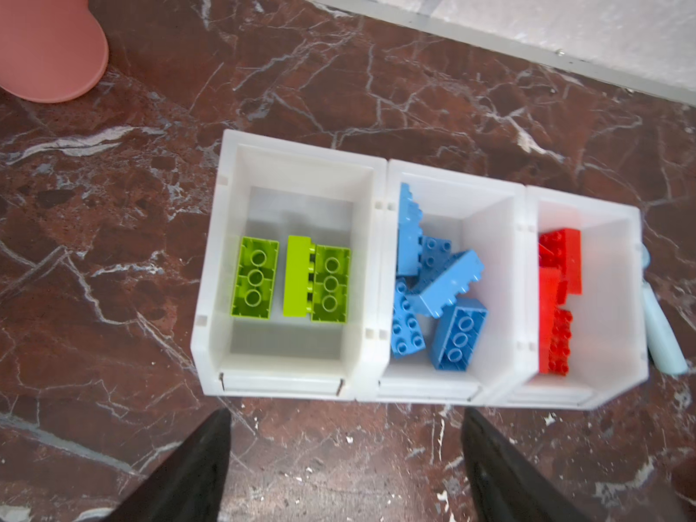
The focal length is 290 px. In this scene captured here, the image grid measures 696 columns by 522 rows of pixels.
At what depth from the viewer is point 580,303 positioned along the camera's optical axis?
0.304 meters

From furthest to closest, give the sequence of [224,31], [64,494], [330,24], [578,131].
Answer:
[578,131] > [330,24] > [224,31] > [64,494]

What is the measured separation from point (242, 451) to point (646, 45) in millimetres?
645

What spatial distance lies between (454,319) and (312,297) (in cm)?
12.8

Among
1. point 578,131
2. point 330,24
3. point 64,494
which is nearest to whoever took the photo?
point 64,494

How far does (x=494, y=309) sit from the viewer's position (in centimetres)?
25.3

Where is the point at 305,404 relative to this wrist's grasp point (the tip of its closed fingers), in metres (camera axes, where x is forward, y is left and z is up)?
(0.174, 0.037, -0.072)

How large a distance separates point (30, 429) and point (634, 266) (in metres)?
0.517

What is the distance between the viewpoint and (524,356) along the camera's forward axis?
0.750ft

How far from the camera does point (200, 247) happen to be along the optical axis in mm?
266

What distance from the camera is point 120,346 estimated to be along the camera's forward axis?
0.802ft

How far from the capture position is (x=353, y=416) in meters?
0.275

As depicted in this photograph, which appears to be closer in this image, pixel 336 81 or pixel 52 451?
pixel 52 451

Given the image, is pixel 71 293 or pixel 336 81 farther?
pixel 336 81

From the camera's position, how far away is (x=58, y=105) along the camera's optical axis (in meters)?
0.255

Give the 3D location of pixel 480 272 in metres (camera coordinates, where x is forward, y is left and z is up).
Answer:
(0.254, -0.114, -0.009)

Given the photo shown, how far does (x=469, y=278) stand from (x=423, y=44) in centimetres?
26.3

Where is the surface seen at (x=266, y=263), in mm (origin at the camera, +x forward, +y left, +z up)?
(255, 72, -2)

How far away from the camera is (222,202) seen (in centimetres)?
19.8

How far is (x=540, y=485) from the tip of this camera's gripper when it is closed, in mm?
53

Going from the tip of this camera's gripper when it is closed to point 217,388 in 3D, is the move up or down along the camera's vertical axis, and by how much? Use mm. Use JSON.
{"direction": "down", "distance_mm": 40}

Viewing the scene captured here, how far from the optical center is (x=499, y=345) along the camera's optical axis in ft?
0.799

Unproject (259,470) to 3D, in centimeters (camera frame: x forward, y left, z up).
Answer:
(25.4, 7.7, -17.0)

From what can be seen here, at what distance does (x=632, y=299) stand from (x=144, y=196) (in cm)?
44.1

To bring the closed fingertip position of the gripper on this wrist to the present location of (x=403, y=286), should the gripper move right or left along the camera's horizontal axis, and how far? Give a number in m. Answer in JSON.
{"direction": "right", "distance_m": 0.053}

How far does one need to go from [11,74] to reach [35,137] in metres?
0.044

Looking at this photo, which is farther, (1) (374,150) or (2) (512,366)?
(1) (374,150)
